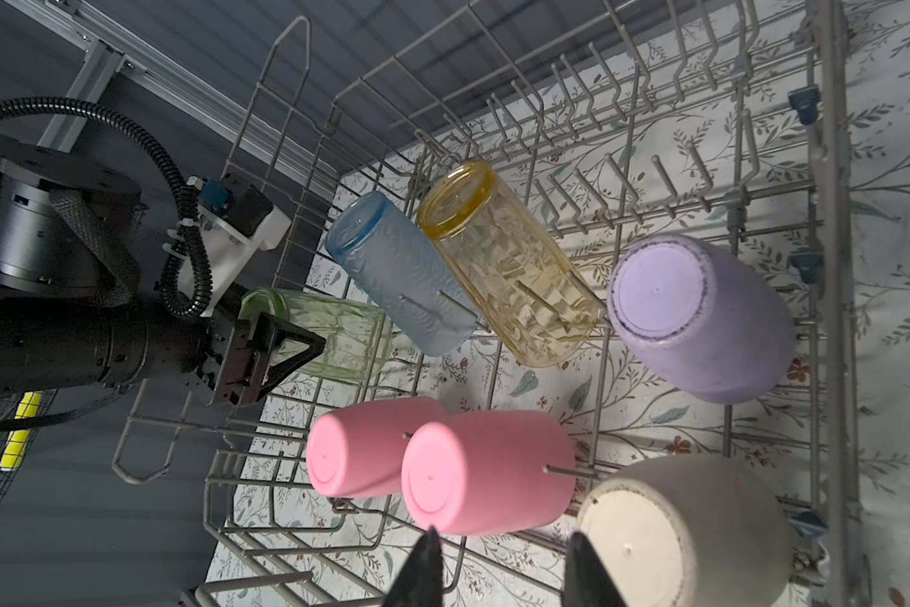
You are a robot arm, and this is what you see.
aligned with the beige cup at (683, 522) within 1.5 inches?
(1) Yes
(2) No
2
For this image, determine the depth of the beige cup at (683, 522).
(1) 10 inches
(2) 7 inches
2
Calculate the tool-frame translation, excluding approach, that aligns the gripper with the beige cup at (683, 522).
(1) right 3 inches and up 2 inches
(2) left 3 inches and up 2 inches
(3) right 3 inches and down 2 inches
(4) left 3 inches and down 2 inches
3
